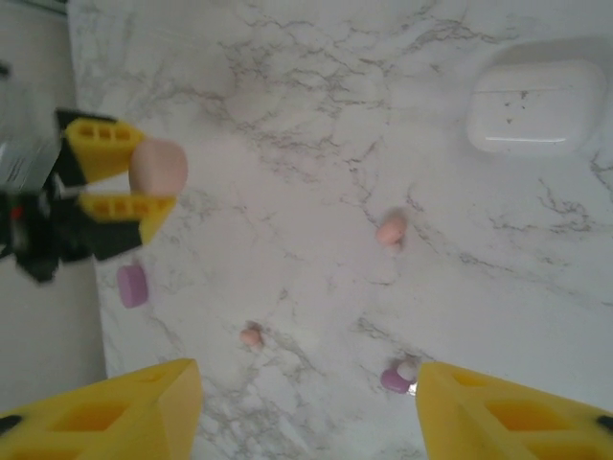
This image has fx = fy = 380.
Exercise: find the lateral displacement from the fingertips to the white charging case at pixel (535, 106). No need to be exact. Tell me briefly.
It comes to 11 cm right.
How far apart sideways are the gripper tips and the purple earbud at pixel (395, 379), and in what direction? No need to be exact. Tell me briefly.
It comes to 6 cm right.
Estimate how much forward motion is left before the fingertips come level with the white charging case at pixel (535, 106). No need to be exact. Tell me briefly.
About 12 cm.
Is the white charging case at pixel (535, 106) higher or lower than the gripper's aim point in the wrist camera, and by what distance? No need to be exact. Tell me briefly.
That's 5 cm up, gripper frame.
